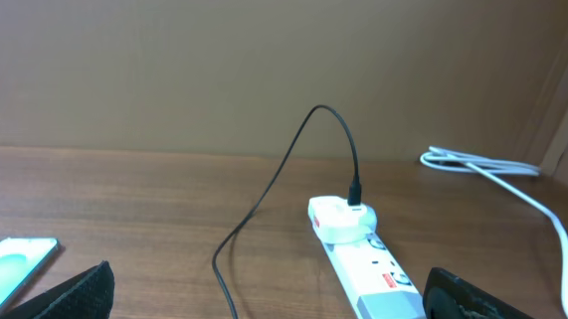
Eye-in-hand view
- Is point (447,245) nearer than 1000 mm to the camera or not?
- Yes.
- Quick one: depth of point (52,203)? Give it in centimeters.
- Looks like 44.7 cm.
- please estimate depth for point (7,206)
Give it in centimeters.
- Around 43.4 cm.
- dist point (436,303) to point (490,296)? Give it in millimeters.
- 18 mm
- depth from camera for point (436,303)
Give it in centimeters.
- Estimated at 9.0 cm.
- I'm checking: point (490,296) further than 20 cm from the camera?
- No.
